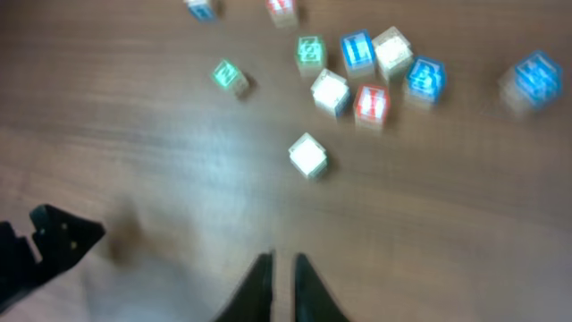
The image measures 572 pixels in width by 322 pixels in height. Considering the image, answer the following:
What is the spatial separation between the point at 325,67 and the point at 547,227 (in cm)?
28.3

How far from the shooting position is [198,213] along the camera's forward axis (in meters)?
0.363

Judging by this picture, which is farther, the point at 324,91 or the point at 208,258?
the point at 208,258

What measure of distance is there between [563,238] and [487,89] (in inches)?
6.35

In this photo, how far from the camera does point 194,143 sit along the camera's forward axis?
388 mm

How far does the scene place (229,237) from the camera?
0.347 meters

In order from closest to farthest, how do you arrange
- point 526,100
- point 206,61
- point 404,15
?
point 526,100, point 404,15, point 206,61

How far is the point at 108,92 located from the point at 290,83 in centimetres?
28.9

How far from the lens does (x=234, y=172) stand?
0.364m

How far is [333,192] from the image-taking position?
329mm

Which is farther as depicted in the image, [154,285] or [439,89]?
[154,285]

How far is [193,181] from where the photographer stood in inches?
14.78

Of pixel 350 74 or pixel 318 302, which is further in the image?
pixel 350 74

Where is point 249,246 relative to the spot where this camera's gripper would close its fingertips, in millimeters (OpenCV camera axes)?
(-39, 66, 244)

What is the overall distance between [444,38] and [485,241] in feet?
0.756

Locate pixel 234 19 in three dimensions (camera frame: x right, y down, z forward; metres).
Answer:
(-0.070, -0.203, 0.417)

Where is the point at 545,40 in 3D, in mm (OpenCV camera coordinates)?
(283, -129, 311)

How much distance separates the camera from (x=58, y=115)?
46.1cm

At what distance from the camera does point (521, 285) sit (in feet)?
0.883

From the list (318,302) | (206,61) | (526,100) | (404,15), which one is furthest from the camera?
(206,61)

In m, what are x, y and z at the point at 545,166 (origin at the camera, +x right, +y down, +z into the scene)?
(0.261, 0.007, 0.286)

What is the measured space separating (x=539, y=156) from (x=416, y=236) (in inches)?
5.77

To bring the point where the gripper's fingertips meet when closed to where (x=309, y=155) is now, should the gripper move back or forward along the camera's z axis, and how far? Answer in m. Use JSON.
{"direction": "forward", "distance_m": 0.219}

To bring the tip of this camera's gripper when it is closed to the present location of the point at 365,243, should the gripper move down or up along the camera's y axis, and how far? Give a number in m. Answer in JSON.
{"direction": "down", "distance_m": 0.054}

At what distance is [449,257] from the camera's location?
288 millimetres

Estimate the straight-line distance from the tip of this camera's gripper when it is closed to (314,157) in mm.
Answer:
223

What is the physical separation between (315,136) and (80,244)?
27.5cm
